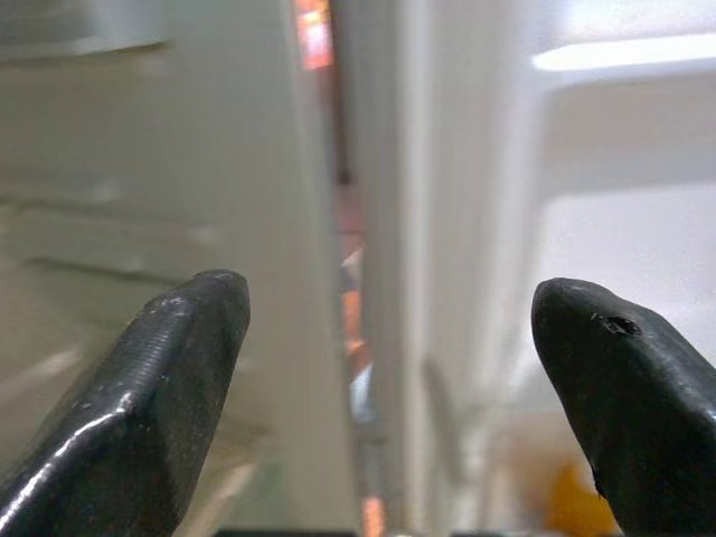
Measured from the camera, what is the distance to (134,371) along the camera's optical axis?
0.198 feet

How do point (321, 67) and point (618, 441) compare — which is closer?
point (618, 441)

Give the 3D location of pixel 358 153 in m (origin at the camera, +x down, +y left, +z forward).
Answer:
(-0.064, 0.001, 0.249)

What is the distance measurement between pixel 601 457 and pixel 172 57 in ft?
0.90

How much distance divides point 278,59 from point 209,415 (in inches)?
8.40

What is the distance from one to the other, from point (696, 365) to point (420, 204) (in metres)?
0.18

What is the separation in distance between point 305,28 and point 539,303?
0.637ft

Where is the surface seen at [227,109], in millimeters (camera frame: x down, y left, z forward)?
(-94, 77, 263)

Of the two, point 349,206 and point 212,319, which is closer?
point 212,319

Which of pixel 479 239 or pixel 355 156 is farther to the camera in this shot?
pixel 479 239

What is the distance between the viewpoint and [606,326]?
7.3 centimetres

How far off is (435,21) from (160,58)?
168mm

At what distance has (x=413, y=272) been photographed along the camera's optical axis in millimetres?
257

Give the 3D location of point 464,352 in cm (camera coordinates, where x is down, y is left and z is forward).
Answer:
(5.7, -7.3, 31.7)

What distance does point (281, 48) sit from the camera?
0.24 metres

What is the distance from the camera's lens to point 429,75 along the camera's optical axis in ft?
0.62

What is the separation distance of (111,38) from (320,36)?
0.13 m

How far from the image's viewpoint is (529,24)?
169 millimetres

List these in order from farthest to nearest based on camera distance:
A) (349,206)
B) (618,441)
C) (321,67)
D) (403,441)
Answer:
(403,441)
(349,206)
(321,67)
(618,441)

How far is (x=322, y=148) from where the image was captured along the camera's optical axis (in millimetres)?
259

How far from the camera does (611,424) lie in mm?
73

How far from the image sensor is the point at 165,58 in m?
0.26

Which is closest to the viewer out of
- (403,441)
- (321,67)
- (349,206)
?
(321,67)
